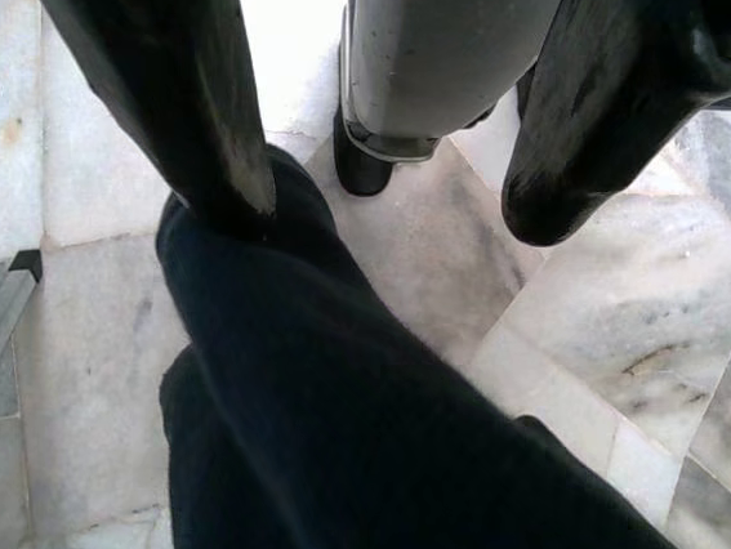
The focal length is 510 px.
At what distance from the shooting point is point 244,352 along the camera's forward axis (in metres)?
0.074

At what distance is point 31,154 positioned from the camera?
1.826 ft

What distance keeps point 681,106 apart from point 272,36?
601 millimetres

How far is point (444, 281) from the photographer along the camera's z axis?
0.636m

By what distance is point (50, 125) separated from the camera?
22.02 inches

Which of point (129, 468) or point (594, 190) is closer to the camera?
point (594, 190)

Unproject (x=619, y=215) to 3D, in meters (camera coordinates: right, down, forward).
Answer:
(0.333, -0.078, 0.671)

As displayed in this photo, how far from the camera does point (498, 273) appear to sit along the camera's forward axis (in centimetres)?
64.8

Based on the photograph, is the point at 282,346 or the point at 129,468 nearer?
the point at 282,346

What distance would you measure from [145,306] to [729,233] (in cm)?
76.2

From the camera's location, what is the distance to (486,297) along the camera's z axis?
0.646 m

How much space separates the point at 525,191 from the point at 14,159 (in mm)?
618

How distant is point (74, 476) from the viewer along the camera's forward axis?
0.580m

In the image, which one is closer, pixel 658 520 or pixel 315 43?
pixel 315 43

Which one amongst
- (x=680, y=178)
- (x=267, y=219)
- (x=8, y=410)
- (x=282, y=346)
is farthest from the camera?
(x=680, y=178)

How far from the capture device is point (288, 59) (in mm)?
591

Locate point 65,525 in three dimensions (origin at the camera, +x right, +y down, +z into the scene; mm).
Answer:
(-331, 276, 583)

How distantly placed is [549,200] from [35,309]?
612 millimetres

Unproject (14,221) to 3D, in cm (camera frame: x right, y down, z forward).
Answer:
(-37.0, -5.7, 55.6)

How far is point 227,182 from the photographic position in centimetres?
7.8

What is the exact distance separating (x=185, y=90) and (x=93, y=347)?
0.590 meters

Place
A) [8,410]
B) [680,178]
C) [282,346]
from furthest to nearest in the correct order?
1. [680,178]
2. [8,410]
3. [282,346]

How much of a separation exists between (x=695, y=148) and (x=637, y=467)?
43.9 centimetres
